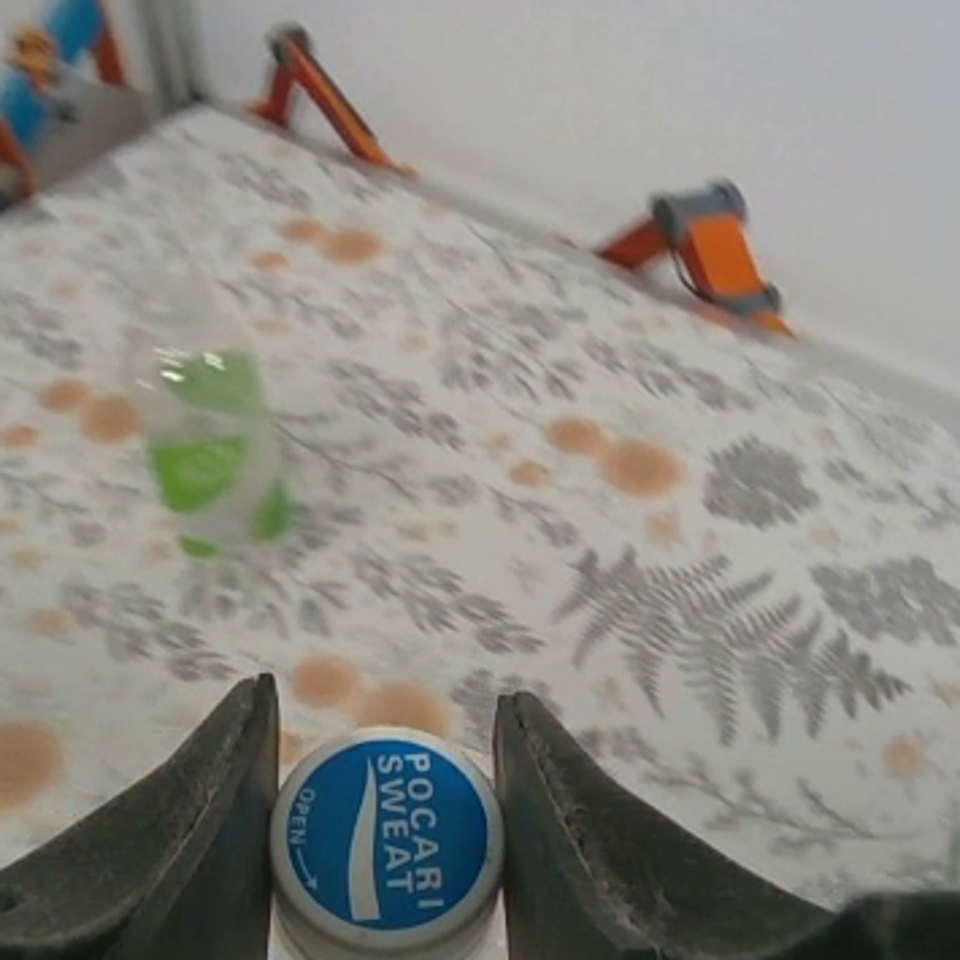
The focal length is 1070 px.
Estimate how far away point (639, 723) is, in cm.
46.1
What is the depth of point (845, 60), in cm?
52.6
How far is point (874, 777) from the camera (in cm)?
43.9
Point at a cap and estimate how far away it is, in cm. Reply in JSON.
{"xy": [385, 836], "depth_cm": 12.7}
